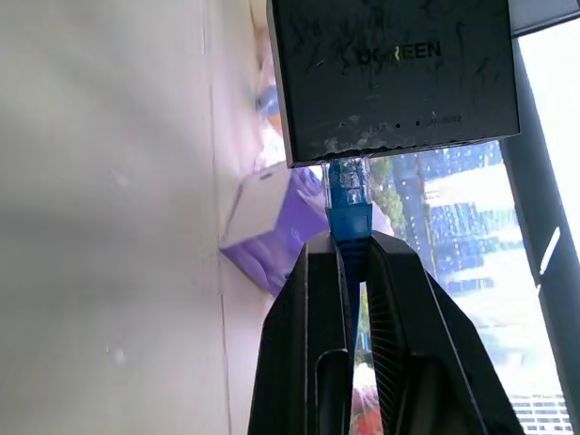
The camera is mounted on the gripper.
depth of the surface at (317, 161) 81 millimeters
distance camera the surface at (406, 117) 79 millimeters
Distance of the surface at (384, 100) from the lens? 78 millimeters
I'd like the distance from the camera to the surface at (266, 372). 60 millimeters
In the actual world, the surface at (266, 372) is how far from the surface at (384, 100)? 58 millimeters
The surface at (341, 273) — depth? 77 millimeters
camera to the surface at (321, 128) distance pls 78 millimeters
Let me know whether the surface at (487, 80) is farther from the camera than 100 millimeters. No
